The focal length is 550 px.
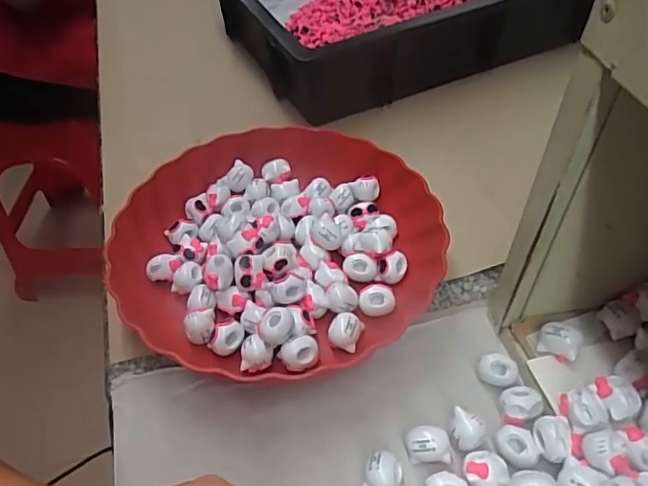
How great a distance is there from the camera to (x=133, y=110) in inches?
40.61

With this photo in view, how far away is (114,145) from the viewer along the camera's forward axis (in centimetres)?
106.0

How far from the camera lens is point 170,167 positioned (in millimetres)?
456

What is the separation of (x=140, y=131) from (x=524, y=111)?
2.417 feet

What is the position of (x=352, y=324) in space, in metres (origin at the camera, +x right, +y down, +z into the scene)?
(0.019, 0.056, 0.379)

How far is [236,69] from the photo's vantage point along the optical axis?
903mm

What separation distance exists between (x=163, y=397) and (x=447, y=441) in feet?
0.612

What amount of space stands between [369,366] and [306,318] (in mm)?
55

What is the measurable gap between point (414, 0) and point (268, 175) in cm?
37.7

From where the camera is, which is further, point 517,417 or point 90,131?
point 90,131

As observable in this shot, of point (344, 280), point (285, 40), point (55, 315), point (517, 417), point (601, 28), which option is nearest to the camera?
point (601, 28)

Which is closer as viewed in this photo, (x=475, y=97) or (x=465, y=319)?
(x=465, y=319)

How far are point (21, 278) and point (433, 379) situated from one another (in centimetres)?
114.7

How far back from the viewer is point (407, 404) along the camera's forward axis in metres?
0.367

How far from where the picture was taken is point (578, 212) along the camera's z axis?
0.314m

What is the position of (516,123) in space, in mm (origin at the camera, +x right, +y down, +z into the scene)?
(194, -121, 571)

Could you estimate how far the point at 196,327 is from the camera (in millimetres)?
380

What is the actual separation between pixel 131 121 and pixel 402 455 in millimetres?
895

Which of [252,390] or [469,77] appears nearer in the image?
[252,390]

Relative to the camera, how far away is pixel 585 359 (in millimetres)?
373

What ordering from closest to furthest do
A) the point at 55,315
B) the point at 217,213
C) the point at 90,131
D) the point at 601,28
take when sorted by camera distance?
the point at 601,28
the point at 217,213
the point at 90,131
the point at 55,315

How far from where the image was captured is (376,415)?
1.186ft

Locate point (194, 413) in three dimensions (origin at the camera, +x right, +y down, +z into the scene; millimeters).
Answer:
(-86, 113, 359)
